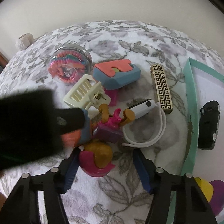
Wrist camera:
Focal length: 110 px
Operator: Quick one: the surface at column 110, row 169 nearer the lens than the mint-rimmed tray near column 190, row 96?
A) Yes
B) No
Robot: A) Yes
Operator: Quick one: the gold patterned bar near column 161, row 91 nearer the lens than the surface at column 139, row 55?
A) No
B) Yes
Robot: B) Yes
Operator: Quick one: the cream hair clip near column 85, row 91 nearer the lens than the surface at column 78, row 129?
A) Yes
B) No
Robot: B) No
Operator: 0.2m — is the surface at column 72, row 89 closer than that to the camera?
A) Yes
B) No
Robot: A) Yes
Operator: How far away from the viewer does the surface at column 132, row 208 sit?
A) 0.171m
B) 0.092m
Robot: B) 0.092m
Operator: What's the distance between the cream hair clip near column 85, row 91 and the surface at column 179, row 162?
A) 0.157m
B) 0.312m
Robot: A) 0.157m
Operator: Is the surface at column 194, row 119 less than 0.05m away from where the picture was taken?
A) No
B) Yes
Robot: A) No
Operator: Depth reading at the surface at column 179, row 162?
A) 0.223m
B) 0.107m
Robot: B) 0.107m
